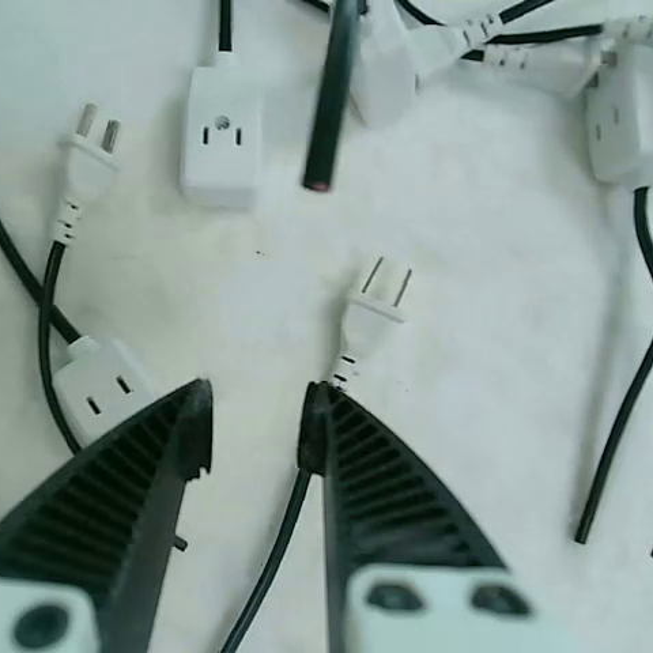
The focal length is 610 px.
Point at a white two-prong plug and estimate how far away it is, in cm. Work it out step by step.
Pixel: (372, 316)
Edge pixels: (344, 319), (391, 330)
Span in pixels = √((391 − 344)² + (330 − 319)²) = 48 px
Actual span ≈ 1.8 cm
Depth = focal length × actual span / span in pixels = 610 × 1.8 / 48 = 22.9 cm
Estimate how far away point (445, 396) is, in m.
0.22
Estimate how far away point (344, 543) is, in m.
0.09
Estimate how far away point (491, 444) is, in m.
0.22
